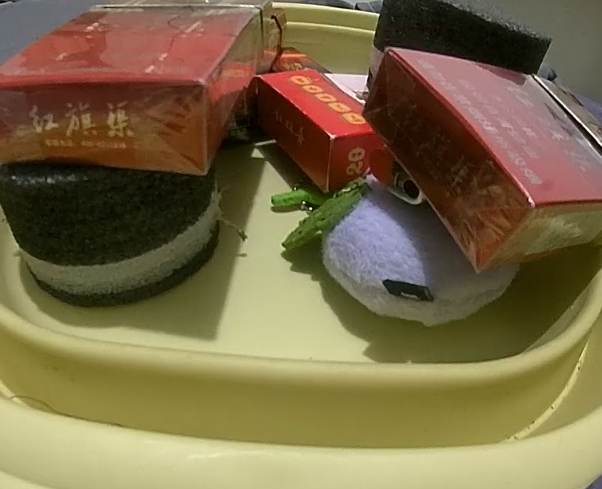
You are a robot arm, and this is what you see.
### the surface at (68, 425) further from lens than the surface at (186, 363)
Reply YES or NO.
NO.

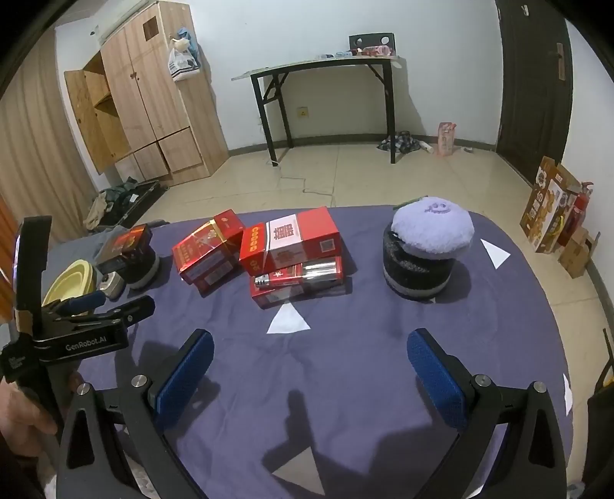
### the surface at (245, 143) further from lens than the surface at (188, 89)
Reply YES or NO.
YES.

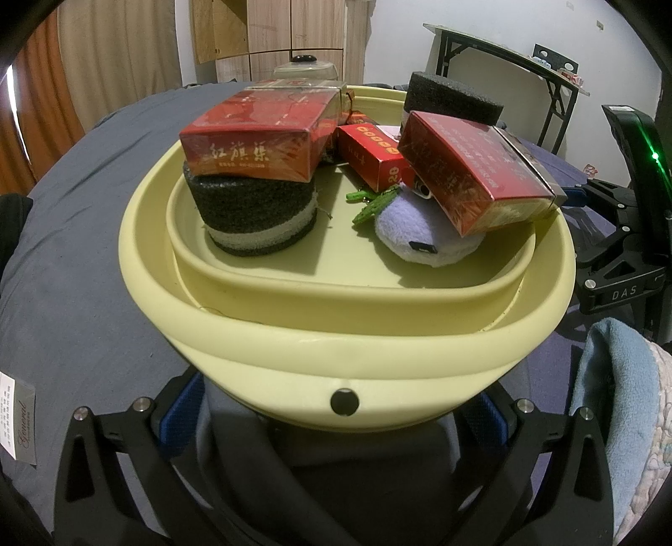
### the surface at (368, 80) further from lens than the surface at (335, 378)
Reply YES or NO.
YES.

